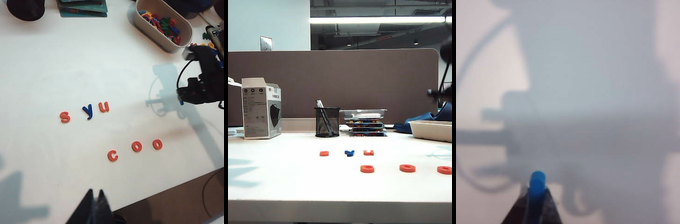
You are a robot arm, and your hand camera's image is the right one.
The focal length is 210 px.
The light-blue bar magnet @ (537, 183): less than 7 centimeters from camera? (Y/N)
N
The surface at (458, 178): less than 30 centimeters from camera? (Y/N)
Y
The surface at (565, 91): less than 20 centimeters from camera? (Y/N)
Y
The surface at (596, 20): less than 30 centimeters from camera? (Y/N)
Y
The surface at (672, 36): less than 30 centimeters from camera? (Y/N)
Y
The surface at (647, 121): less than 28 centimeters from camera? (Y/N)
Y
